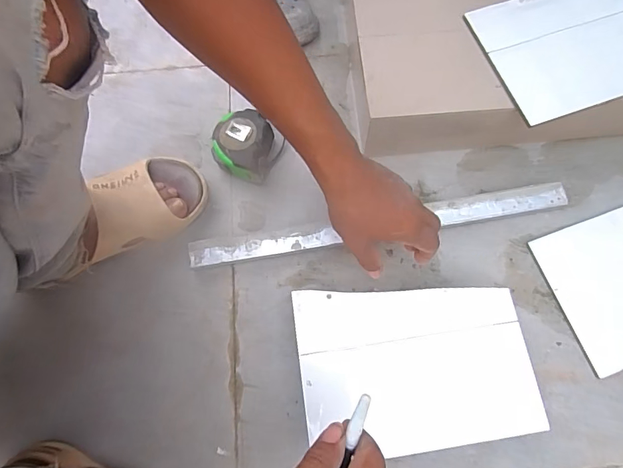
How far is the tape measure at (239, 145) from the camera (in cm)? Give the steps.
Edge pixels: (246, 109), (246, 180)
Actual size ≈ 9.9 cm
Apparent size = 180 - 109 = 71 px
Focal length ≈ 410 px
Distance = focal length × actual size / apparent size = 410 × 9.9 / 71 = 57.2 cm
